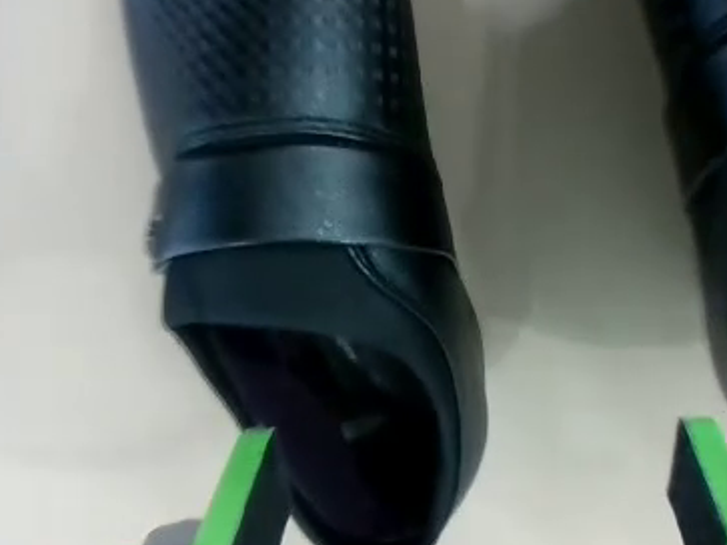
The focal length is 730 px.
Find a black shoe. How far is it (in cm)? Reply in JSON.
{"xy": [319, 307], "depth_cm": 15.6}
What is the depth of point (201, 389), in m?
0.299
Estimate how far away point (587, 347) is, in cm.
27.2
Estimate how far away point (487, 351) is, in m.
0.276
